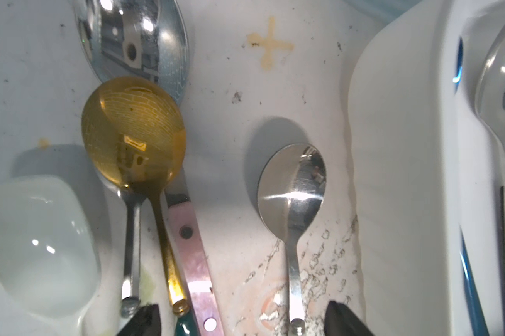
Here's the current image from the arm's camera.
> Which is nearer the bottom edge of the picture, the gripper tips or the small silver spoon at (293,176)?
the gripper tips
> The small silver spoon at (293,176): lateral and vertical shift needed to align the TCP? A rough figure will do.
2 cm to the right and 3 cm up
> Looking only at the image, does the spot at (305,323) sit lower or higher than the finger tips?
lower
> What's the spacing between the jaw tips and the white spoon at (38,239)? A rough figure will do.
8 cm
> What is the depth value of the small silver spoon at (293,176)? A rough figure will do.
12 cm
